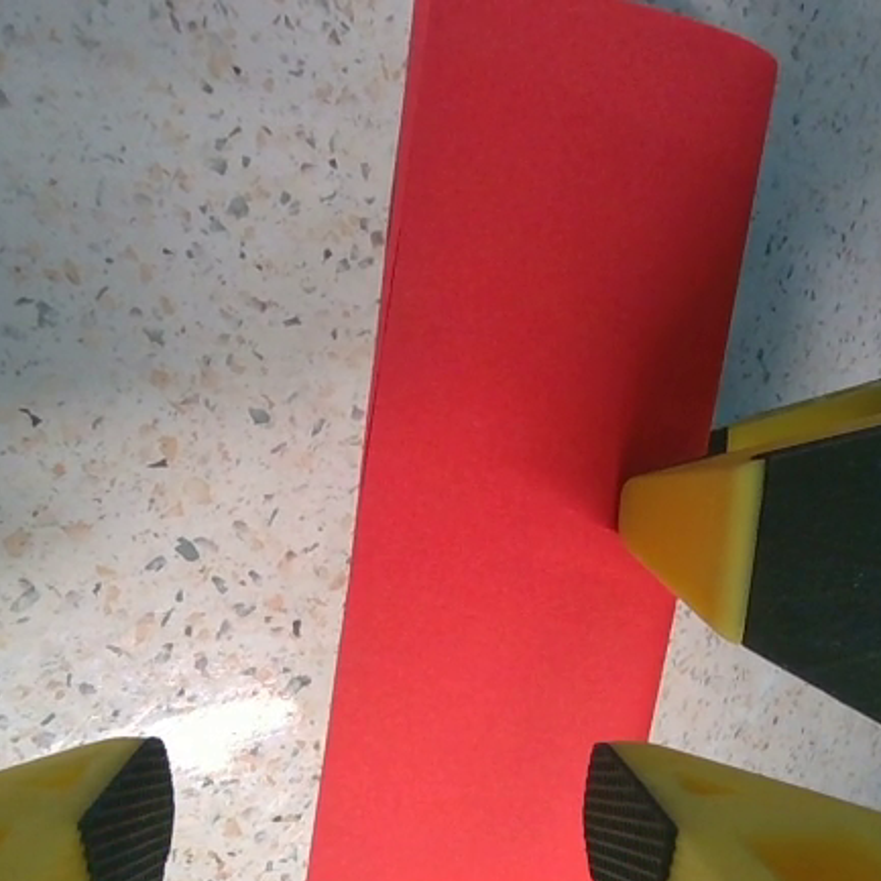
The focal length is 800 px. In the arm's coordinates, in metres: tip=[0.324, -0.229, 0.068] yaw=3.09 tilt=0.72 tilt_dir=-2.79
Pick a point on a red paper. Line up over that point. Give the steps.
Red paper: pixel (580, 143)
Where the gripper would land: (169, 630)
Gap right in the picture: about 0.095 m
Gap up in the picture: about 0.090 m
Picture right, in the arm's axes = (cos(yaw), sin(yaw)) = (cos(3.09), sin(3.09)) = (-0.999, 0.052)
Picture up, in the arm's axes = (-sin(yaw), cos(yaw)) = (-0.052, -0.999)
Move = gap right * picture right + gap up * picture up = 0.095 * (-0.999, 0.052) + 0.090 * (-0.052, -0.999) = (-0.100, -0.085) m
New position = tip + move = (0.324, -0.229) + (-0.100, -0.085) = (0.224, -0.314) m
Length of the move = sqrt((-0.100)^2 + (-0.085)^2) = 0.131 m
Already lined up (within 0.02 m)? 0.131 >= 0.02, so no
